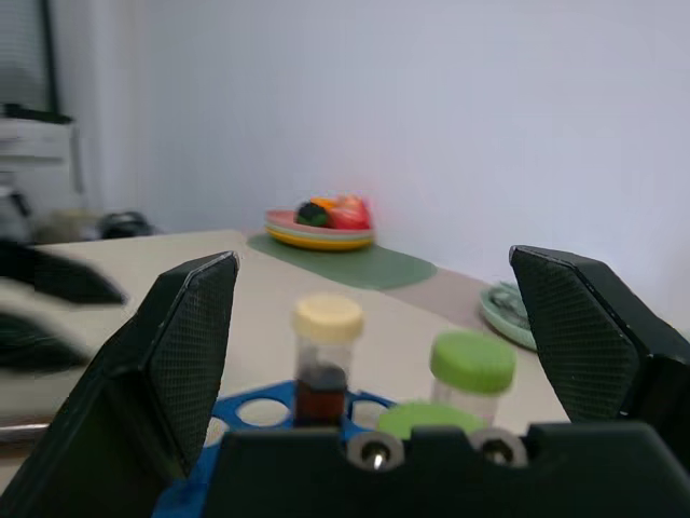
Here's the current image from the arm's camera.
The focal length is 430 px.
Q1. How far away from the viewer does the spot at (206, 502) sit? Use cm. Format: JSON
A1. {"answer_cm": 4.4}

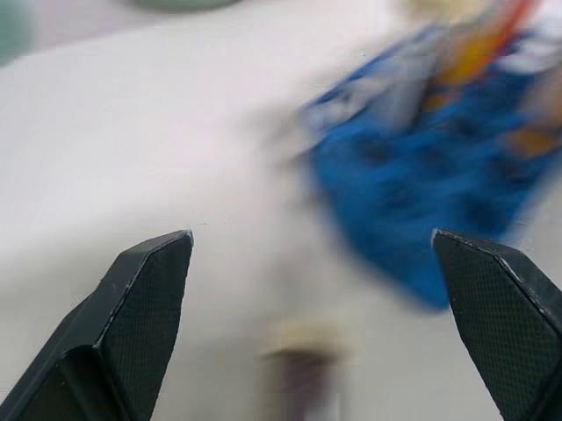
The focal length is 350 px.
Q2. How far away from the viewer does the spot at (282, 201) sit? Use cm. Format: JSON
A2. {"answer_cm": 22.2}

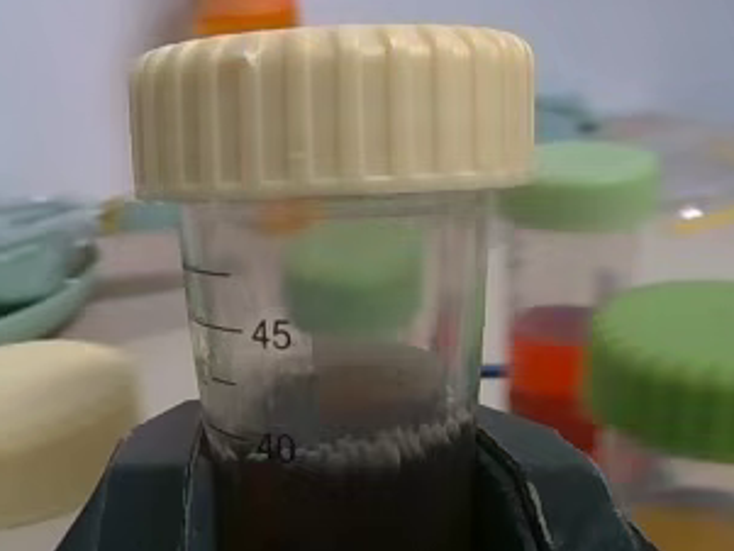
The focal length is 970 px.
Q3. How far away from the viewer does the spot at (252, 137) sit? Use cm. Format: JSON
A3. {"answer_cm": 7.0}

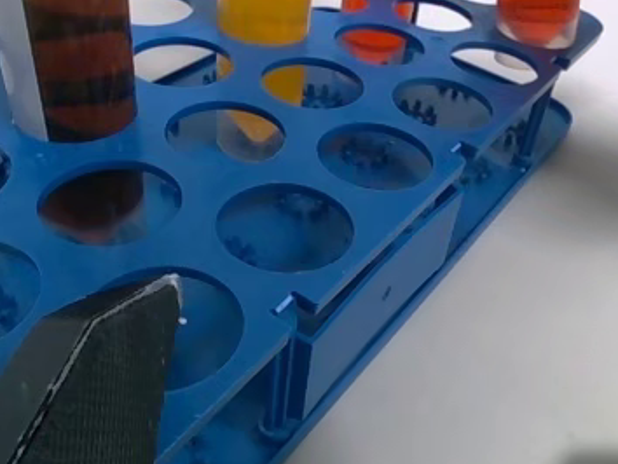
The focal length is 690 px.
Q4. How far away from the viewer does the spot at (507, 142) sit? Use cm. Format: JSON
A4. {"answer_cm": 23.7}

